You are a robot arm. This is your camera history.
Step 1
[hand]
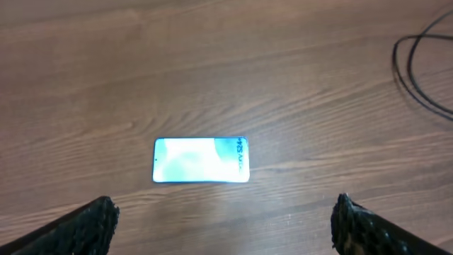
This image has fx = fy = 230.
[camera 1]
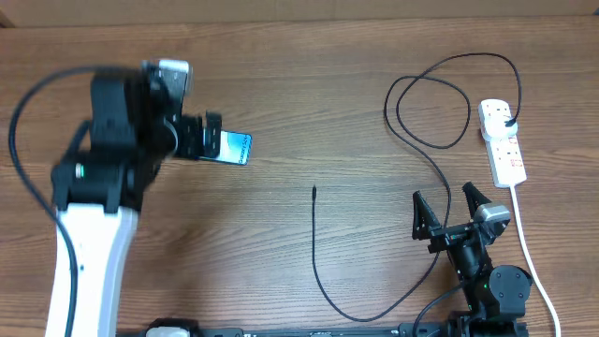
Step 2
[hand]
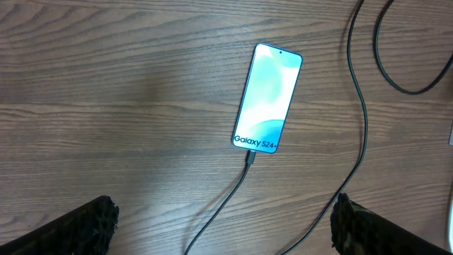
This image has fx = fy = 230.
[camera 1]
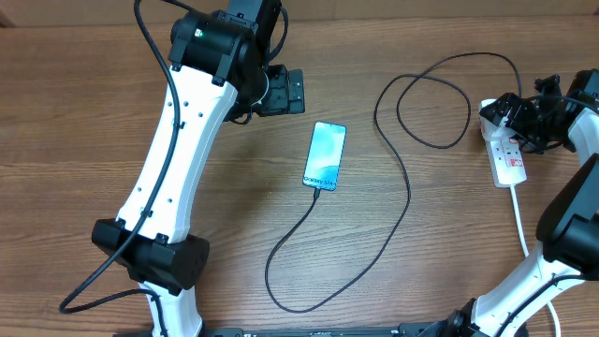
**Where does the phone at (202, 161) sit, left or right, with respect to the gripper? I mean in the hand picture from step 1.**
left

